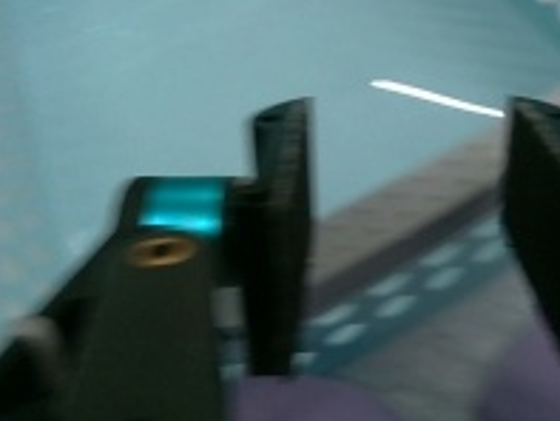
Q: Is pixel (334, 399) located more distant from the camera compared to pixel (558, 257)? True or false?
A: True
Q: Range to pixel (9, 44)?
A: About 30.3cm
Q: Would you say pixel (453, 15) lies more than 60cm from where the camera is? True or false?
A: False
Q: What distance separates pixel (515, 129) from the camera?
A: About 9.8cm
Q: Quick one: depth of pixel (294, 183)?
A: About 9.0cm
